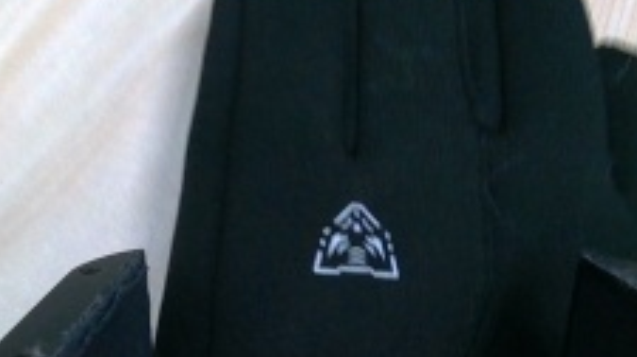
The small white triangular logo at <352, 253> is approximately 1.2 centimeters in width.
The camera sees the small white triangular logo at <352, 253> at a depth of 10.1 centimeters.
